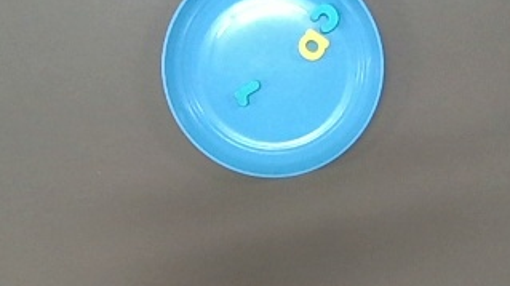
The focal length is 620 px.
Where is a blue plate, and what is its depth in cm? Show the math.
Location: (270, 71)
Edge pixels: (162, 66), (382, 66)
Size in the image = 382 - 162 = 220 px
Physical size: about 19.6 cm
Distance from the camera = focal length * physical size / size in the image = 620 * 19.6 / 220 = 55.2 cm
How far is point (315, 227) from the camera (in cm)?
60.3
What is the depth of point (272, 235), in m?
0.605
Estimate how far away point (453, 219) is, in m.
0.600
